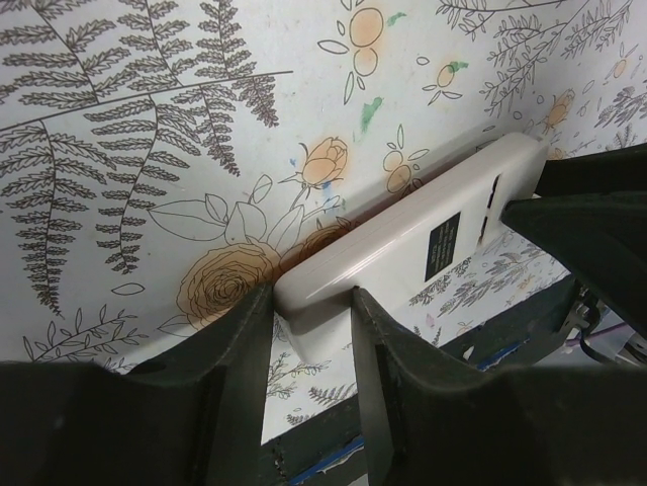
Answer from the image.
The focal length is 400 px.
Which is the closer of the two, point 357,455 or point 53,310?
Point 53,310
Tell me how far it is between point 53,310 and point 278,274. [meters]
0.075 m
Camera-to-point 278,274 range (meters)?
0.155 m
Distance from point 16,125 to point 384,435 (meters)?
0.104 m
